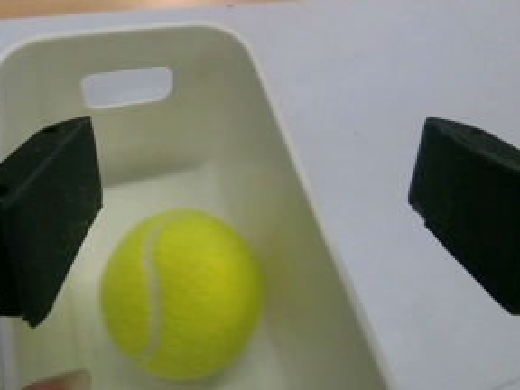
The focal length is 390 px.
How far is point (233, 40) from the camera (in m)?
0.162
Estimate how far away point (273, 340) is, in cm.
18.5
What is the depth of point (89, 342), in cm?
18.3
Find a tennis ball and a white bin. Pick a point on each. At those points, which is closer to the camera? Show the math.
Tennis ball: pixel (181, 286), depth ≈ 14.8 cm
White bin: pixel (195, 152), depth ≈ 22.5 cm
Comparison: 14.8 < 22.5
Answer: tennis ball
